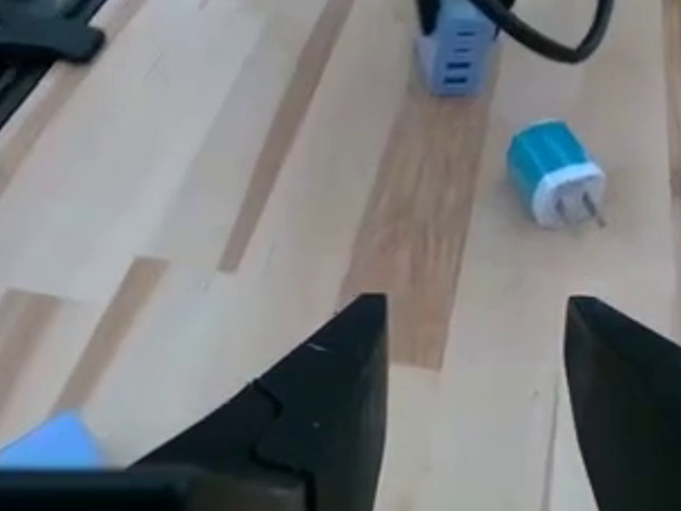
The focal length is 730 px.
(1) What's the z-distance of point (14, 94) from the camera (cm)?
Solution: The camera is 37.9 centimeters from point (14, 94).
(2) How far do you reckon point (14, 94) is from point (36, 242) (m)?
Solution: Around 0.103 meters.
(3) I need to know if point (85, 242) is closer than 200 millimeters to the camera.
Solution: No
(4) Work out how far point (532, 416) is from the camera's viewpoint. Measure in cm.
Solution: The camera is 25.9 centimeters from point (532, 416).
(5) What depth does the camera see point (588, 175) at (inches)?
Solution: About 11.4 inches.
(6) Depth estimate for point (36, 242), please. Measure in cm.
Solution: The camera is 32.0 centimeters from point (36, 242).
